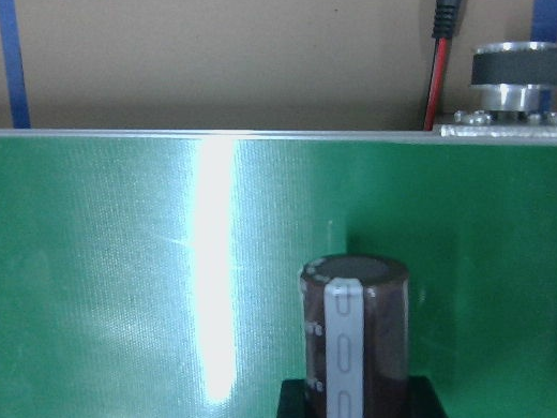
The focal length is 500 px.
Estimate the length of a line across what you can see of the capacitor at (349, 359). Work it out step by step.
Real size ≈ 2.9 cm
Endpoints: (306, 359), (407, 359)
Apparent size = 407 − 306 = 101 px
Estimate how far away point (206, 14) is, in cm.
21.8
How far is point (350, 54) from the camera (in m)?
0.209
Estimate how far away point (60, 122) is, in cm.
24.5
